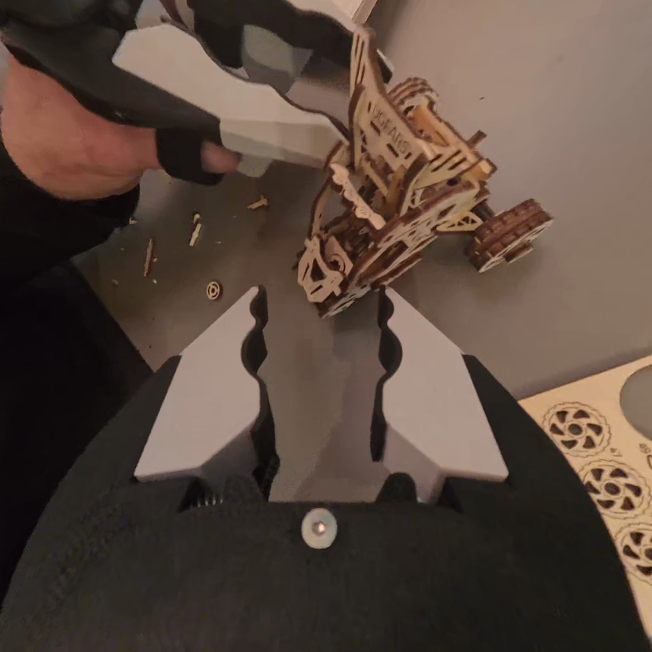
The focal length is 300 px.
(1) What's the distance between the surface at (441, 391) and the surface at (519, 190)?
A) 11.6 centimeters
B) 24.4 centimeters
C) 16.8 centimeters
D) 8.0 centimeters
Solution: A
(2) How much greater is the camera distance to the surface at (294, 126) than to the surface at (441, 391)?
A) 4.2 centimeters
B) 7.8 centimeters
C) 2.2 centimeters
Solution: A
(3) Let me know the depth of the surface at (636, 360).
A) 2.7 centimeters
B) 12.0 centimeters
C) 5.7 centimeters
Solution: B
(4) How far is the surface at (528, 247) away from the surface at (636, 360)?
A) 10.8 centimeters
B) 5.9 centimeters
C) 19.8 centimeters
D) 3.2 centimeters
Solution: B
